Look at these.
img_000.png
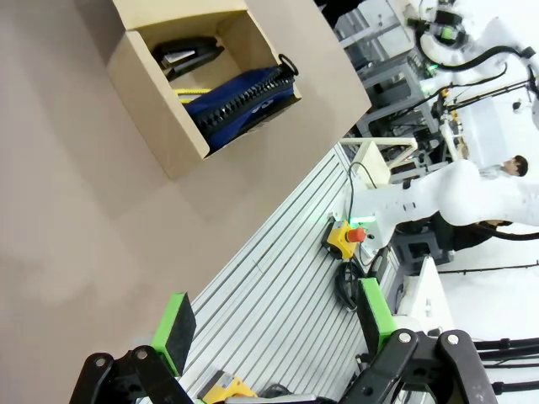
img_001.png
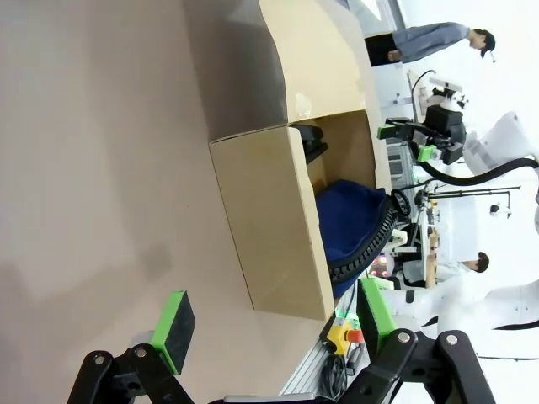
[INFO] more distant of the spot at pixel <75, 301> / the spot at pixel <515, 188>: the spot at pixel <515, 188>
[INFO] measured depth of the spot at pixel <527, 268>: 223.0 centimeters
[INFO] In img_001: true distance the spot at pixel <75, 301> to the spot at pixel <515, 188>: 304.8 centimeters
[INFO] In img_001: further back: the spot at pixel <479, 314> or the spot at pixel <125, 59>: the spot at pixel <479, 314>
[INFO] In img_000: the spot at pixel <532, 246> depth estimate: 204.2 centimeters
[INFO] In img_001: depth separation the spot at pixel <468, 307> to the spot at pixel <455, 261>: 141.3 centimeters
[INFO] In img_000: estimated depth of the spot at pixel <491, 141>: 184.7 centimeters
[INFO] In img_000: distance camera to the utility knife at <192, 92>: 42.2 centimeters
